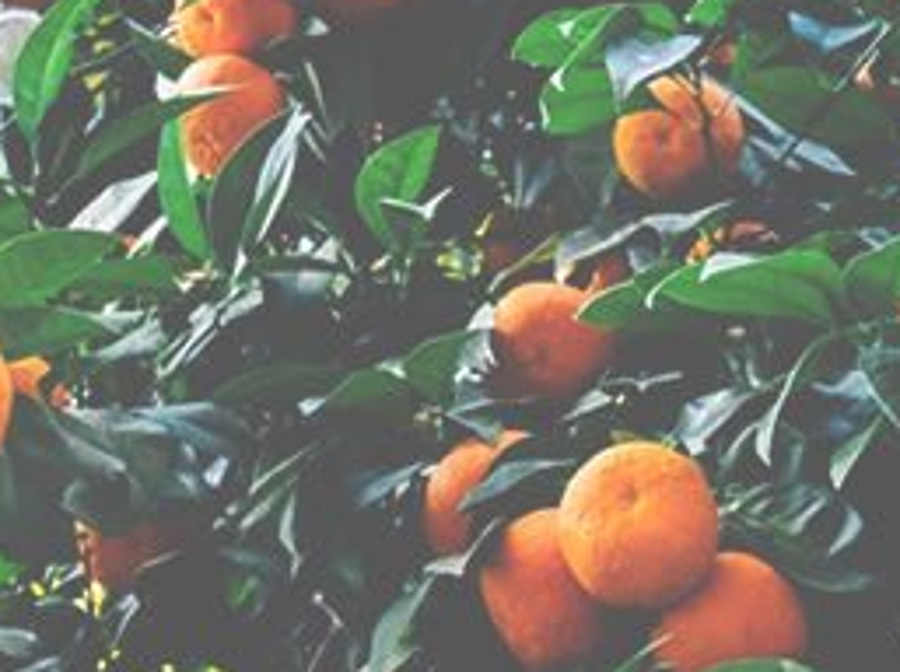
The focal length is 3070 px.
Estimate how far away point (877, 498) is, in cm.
118.4
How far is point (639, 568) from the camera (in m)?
1.087
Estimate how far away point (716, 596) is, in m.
1.100
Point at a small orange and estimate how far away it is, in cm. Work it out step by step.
Location: (639, 526)
Edge pixels: (628, 442), (649, 610)
Apparent size = sqrt((649 - 628)^2 + (610 - 442)^2) = 169 px
Actual size ≈ 6.0 cm
Depth = focal length * actual size / apparent size = 3070 * 6.0 / 169 = 109.0 cm
